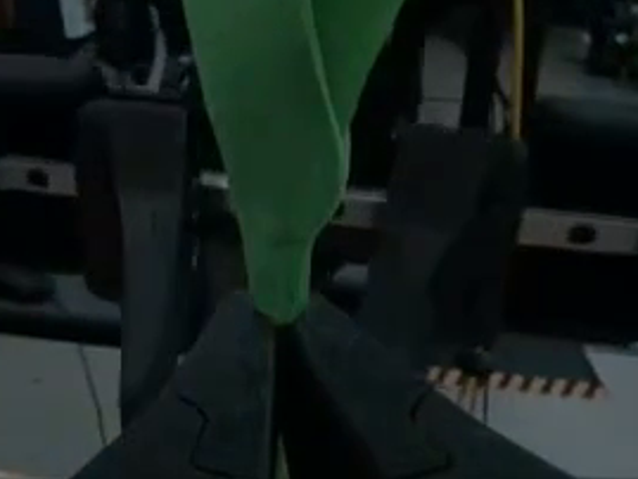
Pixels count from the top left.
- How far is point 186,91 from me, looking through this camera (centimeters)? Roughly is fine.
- 19 cm
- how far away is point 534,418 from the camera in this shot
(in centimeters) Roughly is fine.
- 232 cm
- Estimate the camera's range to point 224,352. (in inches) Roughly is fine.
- 3 in
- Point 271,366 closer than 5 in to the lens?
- yes
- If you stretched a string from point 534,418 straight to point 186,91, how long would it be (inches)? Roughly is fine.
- 90 in
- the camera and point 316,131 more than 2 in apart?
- yes
